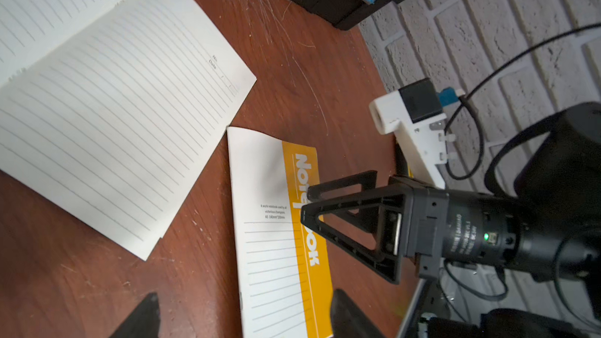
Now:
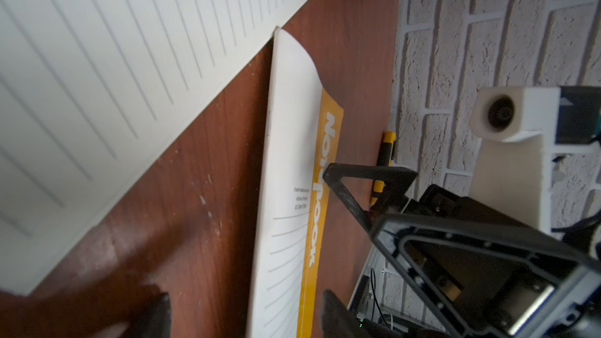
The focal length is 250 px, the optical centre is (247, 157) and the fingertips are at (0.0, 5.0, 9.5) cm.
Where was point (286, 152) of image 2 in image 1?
[248, 186]
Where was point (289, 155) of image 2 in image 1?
[251, 187]
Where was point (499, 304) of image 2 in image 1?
[390, 238]
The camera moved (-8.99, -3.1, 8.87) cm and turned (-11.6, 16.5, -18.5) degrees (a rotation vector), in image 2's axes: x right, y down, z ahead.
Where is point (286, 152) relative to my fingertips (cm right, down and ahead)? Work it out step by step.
In image 1: (248, 186)
Lens distortion: small
With the camera's turn undone = (248, 186) rotated by (11.6, -16.5, 18.5) degrees = (174, 123)
Disparity in x = 174 − 286 = -112 px
Pixels from centre = 174 − 247 = -73 px
Depth = (focal length × move right − pixels from centre × move ahead) / disparity = (250 × (-8.99) − (-73) × 8.87) / (-112) = (-2247.5 − (-647.51)) / (-112) = -1599.99 / (-112) = 14.3 cm
Right of the camera = (x − centre x) × depth / focal length = (286 − 247) × 14.3 / 250 = 2.2 cm
Down from the camera = (y − centre y) × depth / focal length = (152 − 157) × 14.3 / 250 = -0.3 cm
Offset = (right, down, depth) − fingertips = (2.2, -0.3, 14.3) − (0.0, 5.0, 9.5) = (2.2, -5.3, 4.8) cm
Would the fingertips close on that exact spot? no
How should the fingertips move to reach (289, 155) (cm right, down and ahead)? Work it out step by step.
In image 1: (251, 187)
Lens distortion: small
With the camera's turn undone = (251, 187) rotated by (11.6, -16.5, 18.5) degrees = (177, 125)
Disparity in x = 177 − 289 = -112 px
Pixels from centre = 177 − 247 = -70 px
Depth = (focal length × move right − pixels from centre × move ahead) / disparity = (250 × (-8.99) − (-70) × 8.87) / (-112) = (-2247.5 − (-620.9)) / (-112) = -1626.6 / (-112) = 14.5 cm
Right of the camera = (x − centre x) × depth / focal length = (289 − 247) × 14.5 / 250 = 2.4 cm
Down from the camera = (y − centre y) × depth / focal length = (155 − 157) × 14.5 / 250 = -0.1 cm
Offset = (right, down, depth) − fingertips = (2.4, -0.1, 14.5) − (0.0, 5.0, 9.5) = (2.4, -5.1, 5.0) cm
Would the fingertips close on that exact spot? no
